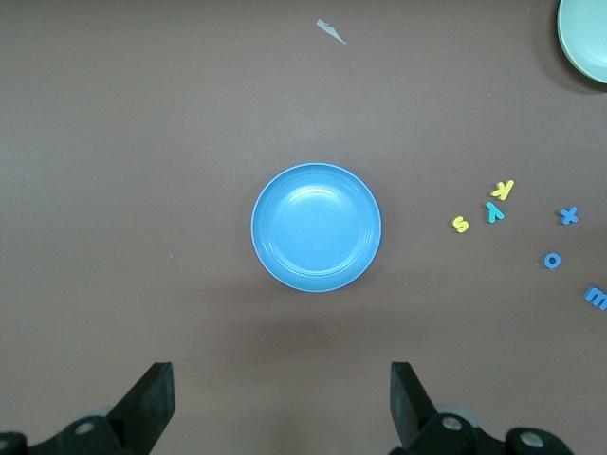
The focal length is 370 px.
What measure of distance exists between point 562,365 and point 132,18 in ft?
2.855

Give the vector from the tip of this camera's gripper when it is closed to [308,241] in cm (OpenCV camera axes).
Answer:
(1.4, -4.7, 40.8)

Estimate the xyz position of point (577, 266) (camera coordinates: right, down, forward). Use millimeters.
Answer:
(428, 56, 575)

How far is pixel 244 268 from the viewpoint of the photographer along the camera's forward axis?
58.8 centimetres

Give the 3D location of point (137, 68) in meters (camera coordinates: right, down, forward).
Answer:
(-0.259, -0.250, 0.560)

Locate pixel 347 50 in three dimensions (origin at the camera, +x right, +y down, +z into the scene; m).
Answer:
(0.062, -0.272, 0.550)

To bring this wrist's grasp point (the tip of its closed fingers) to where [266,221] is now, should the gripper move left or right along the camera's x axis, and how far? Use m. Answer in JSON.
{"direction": "left", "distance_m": 0.052}

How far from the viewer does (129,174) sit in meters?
0.577

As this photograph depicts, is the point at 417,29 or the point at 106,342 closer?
the point at 417,29

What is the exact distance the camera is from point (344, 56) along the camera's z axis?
55.1 cm

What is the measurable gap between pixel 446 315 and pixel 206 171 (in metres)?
0.444

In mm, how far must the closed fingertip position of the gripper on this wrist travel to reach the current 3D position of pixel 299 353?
457

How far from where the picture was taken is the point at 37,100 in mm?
569

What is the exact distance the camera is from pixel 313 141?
56.6 centimetres

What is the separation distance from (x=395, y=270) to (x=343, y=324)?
0.121 metres

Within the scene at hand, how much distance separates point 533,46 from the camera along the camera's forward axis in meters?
0.543

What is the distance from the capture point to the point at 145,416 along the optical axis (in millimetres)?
123

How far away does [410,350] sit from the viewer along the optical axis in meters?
0.595

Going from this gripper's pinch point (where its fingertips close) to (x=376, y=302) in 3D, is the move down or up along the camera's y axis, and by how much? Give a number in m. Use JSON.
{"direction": "down", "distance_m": 0.052}

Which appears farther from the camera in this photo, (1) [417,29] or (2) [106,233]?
(2) [106,233]

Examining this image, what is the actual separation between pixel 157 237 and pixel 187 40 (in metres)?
0.307

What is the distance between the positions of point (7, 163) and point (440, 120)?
2.242 ft

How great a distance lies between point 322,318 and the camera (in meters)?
0.593

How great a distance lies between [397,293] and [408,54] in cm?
36.7

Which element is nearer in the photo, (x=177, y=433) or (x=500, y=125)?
(x=500, y=125)
